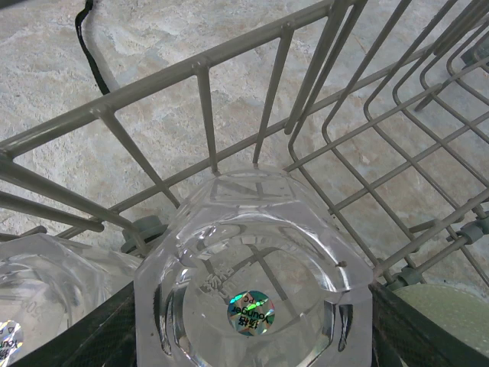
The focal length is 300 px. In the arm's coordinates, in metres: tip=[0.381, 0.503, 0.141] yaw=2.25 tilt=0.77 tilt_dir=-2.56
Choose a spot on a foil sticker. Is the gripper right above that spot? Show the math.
Foil sticker: pixel (250, 309)
Where the gripper would land: (253, 293)
Error right in the picture ~ -0.002 m
Error up in the picture ~ -0.004 m
Picture right, in the arm's axes = (cos(yaw), sin(yaw)) = (cos(2.25), sin(2.25)) = (-0.628, 0.778)
Picture up, in the arm's axes = (-sin(yaw), cos(yaw)) = (-0.778, -0.628)
Move = error right * picture right + error up * picture up = -0.002 * (-0.628, 0.778) + (-0.004) * (-0.778, -0.628) = (0.004, 0.001) m
New position = tip + move = (0.381, 0.503) + (0.004, 0.001) = (0.385, 0.504) m
Distance to move = sqrt(0.004**2 + 0.001**2) = 0.004 m
Lined up (within 0.02 m)? 0.004 < 0.02, so yes
